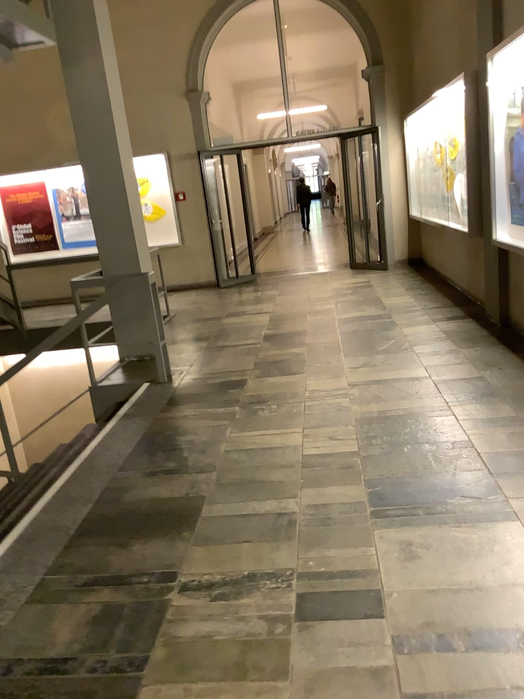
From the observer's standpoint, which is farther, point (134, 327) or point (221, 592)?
point (134, 327)

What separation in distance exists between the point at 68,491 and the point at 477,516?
80.3 inches

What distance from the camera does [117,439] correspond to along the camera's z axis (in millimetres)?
3711

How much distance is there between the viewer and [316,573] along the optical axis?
216 cm

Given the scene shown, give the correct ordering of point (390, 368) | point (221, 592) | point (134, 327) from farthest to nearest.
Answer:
1. point (134, 327)
2. point (390, 368)
3. point (221, 592)

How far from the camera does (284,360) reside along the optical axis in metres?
4.85

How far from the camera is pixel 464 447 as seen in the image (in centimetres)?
297

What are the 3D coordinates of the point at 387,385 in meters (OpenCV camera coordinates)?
(0.86, 0.26, 3.99)

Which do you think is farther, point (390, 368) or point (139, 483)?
point (390, 368)

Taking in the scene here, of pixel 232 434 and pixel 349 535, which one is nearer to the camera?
pixel 349 535

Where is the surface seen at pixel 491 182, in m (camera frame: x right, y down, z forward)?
(1.86, -1.34, 4.70)

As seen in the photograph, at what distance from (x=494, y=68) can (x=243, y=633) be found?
4.30m

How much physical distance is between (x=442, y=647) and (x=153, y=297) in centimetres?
354

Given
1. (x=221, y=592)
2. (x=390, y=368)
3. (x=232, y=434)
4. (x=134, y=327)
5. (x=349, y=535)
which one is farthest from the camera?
(x=134, y=327)

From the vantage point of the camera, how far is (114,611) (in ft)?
6.82

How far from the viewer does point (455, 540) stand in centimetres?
224

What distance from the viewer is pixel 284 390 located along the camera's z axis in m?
4.18

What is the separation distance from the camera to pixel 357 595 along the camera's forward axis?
6.60 feet

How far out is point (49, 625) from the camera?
2.05 m

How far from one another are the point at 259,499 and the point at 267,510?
0.11 metres

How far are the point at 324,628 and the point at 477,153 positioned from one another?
13.9 ft

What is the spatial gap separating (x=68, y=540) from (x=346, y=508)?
1.25m

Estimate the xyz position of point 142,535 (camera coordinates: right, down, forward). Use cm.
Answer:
(-54, 83, 255)
